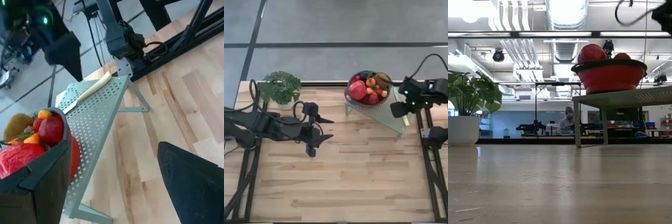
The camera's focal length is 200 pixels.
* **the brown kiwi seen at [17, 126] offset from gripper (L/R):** 17 centimeters left.
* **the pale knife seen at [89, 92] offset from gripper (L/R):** 3 centimeters left.
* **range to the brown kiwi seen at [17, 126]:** 41 centimeters.
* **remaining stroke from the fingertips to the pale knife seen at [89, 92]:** 41 centimeters.
